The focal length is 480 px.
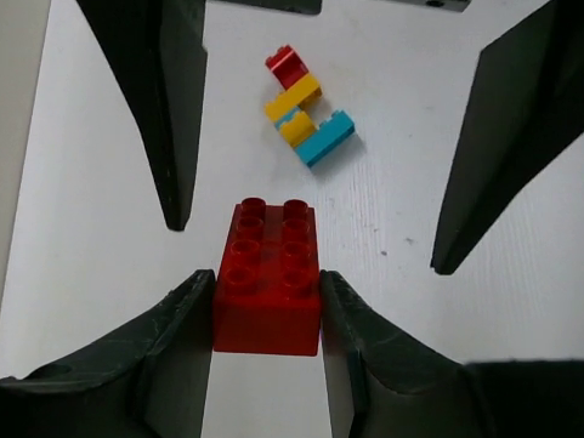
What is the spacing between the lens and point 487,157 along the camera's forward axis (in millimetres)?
135

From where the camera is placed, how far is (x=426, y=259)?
0.449 m

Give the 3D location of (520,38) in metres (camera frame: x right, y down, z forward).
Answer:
(0.061, -0.049, 0.129)

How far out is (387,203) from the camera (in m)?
0.475

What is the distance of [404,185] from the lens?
1.555 ft

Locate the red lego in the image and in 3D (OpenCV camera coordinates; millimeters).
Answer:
(266, 277), at (-8, 18, 145)

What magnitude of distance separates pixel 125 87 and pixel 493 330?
0.390 meters

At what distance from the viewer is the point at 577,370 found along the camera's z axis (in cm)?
3.4

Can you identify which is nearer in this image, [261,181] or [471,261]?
[471,261]

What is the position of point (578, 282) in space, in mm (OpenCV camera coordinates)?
(244, 54, 405)

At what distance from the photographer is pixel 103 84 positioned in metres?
0.639

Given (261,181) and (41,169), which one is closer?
(261,181)

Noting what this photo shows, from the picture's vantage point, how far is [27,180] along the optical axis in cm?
63.7

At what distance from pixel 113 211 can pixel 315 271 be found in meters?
0.486

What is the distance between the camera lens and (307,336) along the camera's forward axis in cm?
13.9

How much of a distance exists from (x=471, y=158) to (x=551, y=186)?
1.108 feet

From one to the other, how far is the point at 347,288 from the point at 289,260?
0.028 meters

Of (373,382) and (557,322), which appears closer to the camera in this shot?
(373,382)
